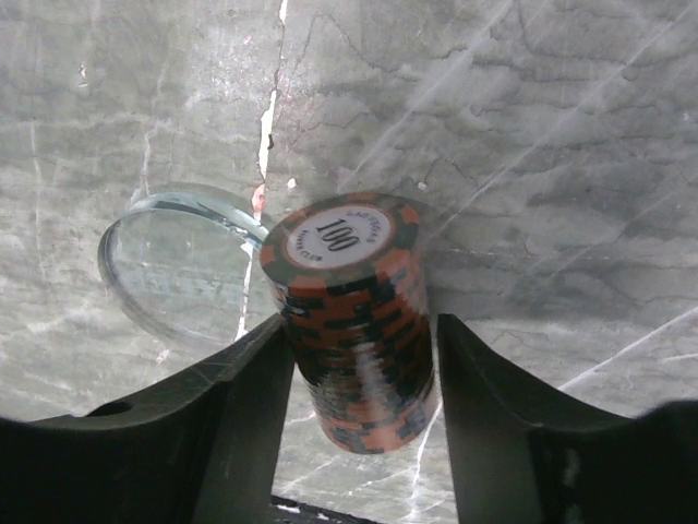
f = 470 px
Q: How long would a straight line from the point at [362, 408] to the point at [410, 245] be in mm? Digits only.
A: 48
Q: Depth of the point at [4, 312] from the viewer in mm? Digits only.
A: 197
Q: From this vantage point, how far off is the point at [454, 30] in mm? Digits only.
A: 101
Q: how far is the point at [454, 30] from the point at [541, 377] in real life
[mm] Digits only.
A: 121
